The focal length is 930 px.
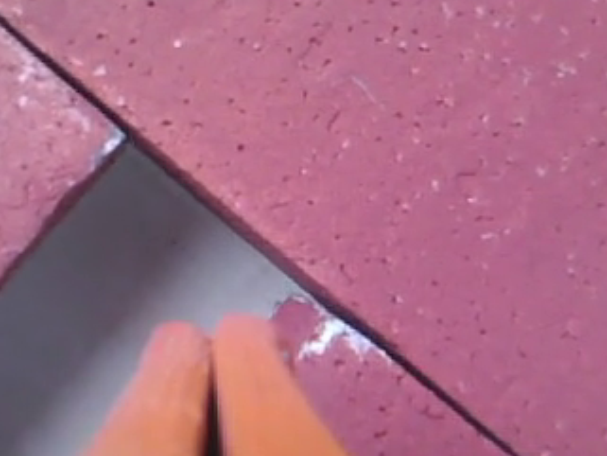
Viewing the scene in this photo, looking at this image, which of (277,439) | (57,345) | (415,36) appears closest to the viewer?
(277,439)

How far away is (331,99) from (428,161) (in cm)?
2.4

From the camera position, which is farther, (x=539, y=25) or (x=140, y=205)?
(x=140, y=205)

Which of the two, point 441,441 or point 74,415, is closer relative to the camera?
point 441,441

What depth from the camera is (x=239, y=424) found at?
0.301ft

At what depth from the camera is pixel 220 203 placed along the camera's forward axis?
0.625ft

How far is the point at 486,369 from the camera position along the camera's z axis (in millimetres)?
197

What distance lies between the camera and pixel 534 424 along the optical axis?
199mm

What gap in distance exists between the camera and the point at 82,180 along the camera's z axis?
183mm

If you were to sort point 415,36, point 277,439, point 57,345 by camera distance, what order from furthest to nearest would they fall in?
point 57,345 → point 415,36 → point 277,439

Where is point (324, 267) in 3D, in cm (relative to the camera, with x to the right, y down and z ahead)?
(0.4, 0.8, 19.1)

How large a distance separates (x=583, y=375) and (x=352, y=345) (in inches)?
1.91

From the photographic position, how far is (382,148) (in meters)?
0.194

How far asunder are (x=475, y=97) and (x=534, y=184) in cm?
2.2

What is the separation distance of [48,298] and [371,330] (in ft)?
0.273

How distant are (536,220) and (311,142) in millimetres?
50

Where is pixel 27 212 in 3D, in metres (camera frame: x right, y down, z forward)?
(-0.055, -0.003, 0.181)

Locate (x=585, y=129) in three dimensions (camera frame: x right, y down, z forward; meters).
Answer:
(0.059, -0.021, 0.201)

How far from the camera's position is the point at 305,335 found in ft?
0.643

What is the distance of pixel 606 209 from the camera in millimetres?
202

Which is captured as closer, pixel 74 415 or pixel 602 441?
pixel 602 441

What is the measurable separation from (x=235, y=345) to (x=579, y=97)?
0.121 metres

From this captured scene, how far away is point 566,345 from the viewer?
0.200m
